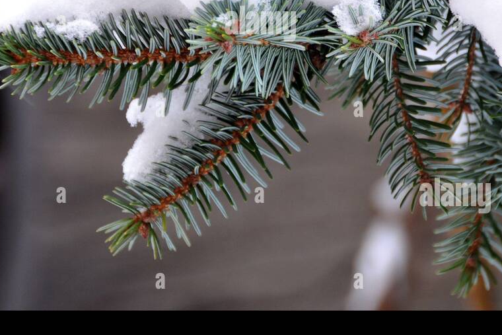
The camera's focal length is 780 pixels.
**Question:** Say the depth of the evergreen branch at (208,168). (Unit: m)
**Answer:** 0.315 m

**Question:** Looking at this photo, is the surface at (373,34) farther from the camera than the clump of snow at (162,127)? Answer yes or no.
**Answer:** No

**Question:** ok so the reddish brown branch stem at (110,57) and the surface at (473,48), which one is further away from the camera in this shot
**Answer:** The surface at (473,48)

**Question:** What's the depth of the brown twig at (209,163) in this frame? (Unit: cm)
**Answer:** 31.5 cm

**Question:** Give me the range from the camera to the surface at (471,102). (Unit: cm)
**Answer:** 36.0 cm

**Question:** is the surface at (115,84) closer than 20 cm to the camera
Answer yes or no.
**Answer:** No

